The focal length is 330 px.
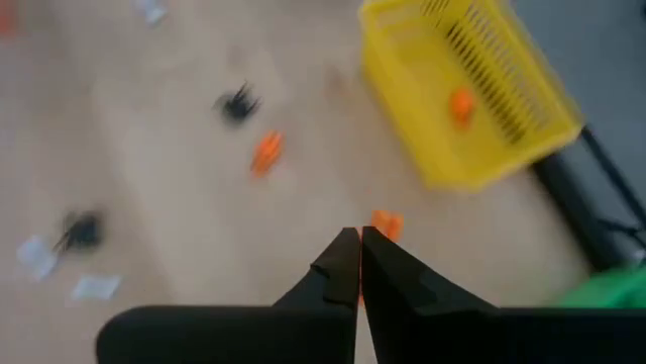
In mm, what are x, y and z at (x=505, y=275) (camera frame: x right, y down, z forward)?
(145, 74, 264)

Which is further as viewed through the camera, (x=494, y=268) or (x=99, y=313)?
(x=494, y=268)

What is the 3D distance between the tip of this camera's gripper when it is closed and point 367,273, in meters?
0.021

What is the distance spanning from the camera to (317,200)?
0.258 m

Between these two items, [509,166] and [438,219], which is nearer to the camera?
[509,166]

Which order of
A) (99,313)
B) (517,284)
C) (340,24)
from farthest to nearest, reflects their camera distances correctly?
(340,24) > (517,284) > (99,313)

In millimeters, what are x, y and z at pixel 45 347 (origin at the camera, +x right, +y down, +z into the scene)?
(-175, 102, 203)

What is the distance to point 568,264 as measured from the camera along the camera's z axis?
0.902 ft

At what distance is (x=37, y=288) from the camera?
0.691ft

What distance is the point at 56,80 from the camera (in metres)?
0.243

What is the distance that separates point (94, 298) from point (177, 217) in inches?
2.82

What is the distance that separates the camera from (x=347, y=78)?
0.284 m

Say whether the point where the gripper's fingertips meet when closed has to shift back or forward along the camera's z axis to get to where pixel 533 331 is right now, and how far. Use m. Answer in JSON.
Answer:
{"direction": "back", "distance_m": 0.074}

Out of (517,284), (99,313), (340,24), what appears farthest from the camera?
(340,24)

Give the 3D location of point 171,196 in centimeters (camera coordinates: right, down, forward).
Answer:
(-11.3, 0.9, 23.8)

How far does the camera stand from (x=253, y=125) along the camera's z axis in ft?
0.858

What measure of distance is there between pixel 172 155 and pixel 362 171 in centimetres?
14.8

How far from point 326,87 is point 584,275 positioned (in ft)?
0.887

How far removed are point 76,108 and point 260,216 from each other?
6.21 inches

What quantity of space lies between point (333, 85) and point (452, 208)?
0.477 feet

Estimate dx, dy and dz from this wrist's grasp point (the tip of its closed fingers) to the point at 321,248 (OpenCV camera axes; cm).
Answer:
(-1.4, 3.0, 13.9)

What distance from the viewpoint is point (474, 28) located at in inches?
10.75

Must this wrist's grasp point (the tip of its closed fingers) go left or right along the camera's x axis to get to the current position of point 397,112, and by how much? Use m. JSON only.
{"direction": "right", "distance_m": 0.046}

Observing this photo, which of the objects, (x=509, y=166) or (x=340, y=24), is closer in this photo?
(x=509, y=166)

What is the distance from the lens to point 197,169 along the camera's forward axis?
246mm

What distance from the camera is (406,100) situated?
0.233 m

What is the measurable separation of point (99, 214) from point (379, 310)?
0.739 ft
